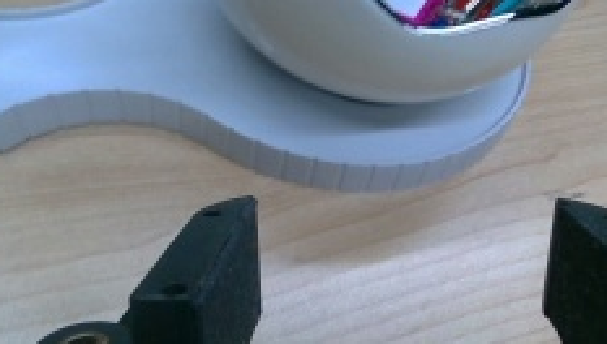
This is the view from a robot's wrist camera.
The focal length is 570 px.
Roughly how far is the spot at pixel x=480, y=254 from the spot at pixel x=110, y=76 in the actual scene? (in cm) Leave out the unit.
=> 14.2
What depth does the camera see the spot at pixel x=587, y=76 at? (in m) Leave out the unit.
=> 0.264
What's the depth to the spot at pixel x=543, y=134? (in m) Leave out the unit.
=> 0.236
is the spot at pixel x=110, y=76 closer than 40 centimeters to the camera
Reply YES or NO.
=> YES
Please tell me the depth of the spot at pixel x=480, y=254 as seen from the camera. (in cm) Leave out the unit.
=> 19.5
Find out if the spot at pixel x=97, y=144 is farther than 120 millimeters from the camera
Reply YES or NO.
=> YES
